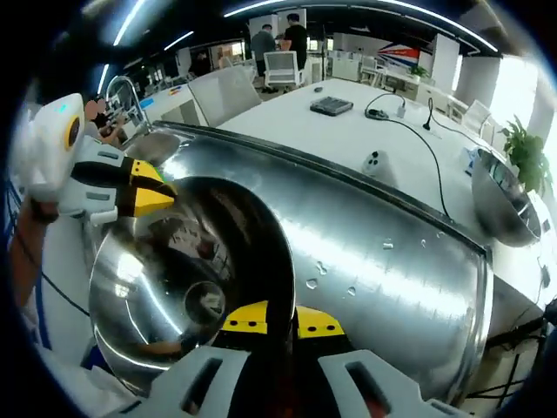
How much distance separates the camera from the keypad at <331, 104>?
About 0.575 m.

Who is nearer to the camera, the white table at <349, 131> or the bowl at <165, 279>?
The bowl.

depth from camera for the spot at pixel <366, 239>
About 0.216 m.

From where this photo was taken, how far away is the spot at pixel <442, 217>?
About 0.216 m.

